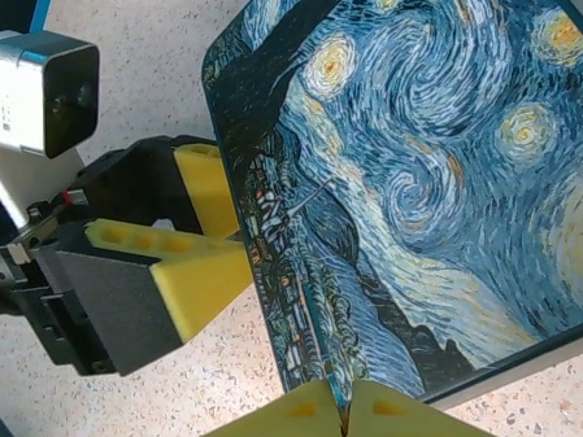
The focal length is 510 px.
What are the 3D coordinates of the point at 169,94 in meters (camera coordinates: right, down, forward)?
(-0.092, -0.095, 0.396)

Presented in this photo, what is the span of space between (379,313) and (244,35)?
133 mm

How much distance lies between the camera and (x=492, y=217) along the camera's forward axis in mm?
126

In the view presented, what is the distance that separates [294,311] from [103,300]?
72mm

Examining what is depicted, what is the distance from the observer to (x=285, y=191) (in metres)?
0.18

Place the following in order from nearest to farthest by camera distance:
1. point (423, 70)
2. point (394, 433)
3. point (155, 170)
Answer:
point (394, 433), point (423, 70), point (155, 170)

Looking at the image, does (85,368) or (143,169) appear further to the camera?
(143,169)

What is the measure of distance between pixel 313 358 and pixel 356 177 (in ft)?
0.19

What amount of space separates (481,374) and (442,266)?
2.9cm

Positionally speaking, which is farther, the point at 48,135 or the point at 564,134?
the point at 48,135

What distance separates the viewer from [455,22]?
0.14m

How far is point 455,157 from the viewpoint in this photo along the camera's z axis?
0.446 feet

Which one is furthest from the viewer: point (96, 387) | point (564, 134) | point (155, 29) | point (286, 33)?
point (155, 29)

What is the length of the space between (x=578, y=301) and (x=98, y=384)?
36.4 cm

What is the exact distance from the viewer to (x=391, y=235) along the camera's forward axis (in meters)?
0.15

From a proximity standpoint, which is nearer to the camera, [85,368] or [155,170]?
[85,368]

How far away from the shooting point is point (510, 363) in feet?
0.38

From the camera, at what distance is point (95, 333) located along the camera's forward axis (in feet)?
0.70

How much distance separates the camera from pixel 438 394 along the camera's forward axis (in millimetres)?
128

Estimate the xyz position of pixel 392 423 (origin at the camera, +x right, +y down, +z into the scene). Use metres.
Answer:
(0.015, 0.030, 0.074)

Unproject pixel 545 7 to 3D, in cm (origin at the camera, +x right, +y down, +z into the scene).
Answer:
(6.5, -5.5, 12.5)

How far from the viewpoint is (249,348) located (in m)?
0.28

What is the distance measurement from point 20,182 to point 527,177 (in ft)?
0.65
